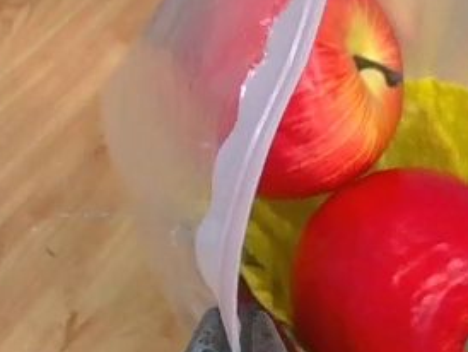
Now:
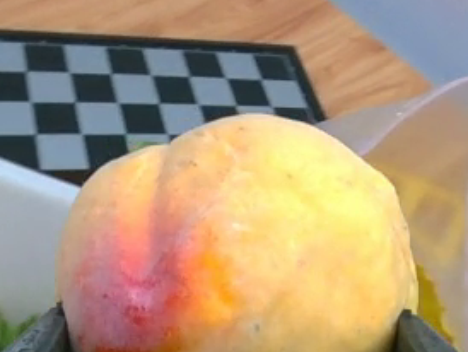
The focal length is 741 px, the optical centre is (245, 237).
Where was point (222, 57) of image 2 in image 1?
out of view
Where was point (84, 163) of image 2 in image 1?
out of view
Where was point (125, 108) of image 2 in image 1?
out of view
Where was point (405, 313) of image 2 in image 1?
moved
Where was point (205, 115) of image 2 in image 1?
out of view
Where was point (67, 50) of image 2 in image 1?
out of view
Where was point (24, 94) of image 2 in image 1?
out of view
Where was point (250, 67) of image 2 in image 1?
out of view
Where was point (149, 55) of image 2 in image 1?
out of view
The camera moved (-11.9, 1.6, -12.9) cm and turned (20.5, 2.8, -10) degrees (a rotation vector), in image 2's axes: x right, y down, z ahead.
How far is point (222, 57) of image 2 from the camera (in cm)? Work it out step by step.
Match in image 1: out of view, so can't triangulate
Depth ≈ 69.6 cm
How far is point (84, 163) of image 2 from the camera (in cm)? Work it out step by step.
Match in image 1: out of view, so can't triangulate
Depth ≈ 57.1 cm
